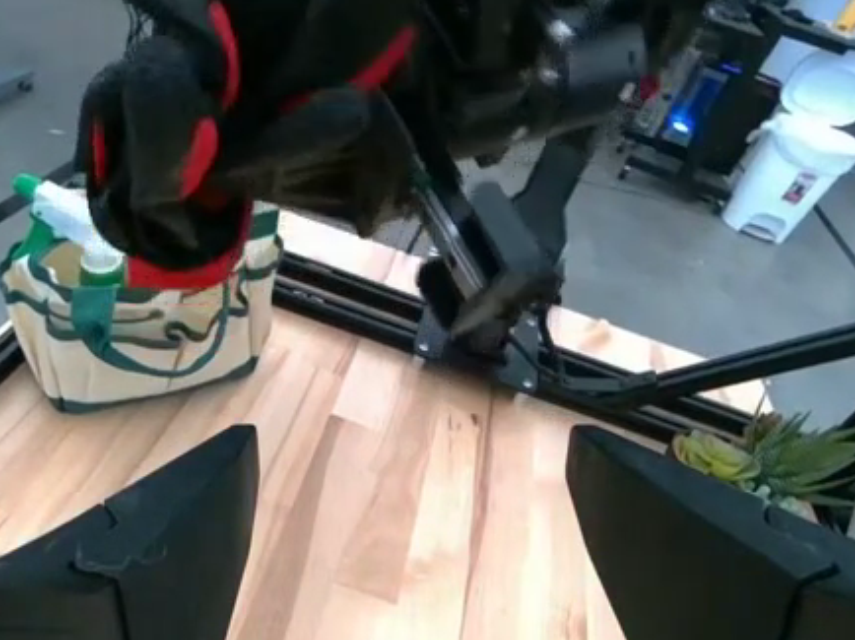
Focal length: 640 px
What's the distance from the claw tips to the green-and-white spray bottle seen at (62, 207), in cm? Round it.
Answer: My estimate: 38 centimeters.
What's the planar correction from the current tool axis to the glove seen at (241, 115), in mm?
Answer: It's 47 millimeters left and 56 millimeters up in the gripper's frame.
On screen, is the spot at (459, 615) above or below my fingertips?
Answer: In the photo, the spot at (459, 615) is below the fingertips.
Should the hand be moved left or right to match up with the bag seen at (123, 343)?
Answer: Hmm, left.
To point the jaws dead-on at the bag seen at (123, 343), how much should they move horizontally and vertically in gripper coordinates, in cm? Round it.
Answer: In the tool frame, pointing the fingers straight at the bag seen at (123, 343) calls for a shift of 17 centimeters left and 9 centimeters down.
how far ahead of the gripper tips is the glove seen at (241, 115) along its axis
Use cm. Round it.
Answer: Still 11 centimeters.
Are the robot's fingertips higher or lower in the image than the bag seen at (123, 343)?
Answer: The robot's fingertips are lower in the image.
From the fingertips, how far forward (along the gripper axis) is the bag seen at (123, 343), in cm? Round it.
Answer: 30 centimeters from the fingertips.
